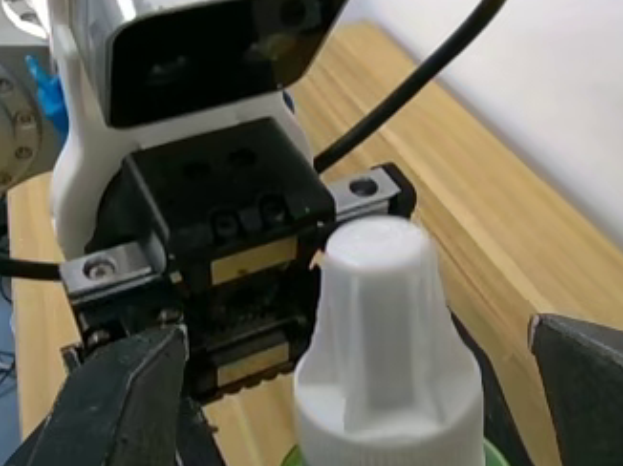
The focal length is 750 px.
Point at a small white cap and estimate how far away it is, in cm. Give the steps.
Location: (388, 402)
Opposite edges: (294, 382), (480, 377)
Apparent size = sqrt((480 - 294)^2 + (382 - 377)^2) = 186 px
Actual size ≈ 2.5 cm
Distance = focal length * actual size / apparent size = 750 * 2.5 / 186 = 10.1 cm
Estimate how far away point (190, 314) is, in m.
0.159
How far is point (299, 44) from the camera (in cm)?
13.6
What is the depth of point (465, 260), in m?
0.399
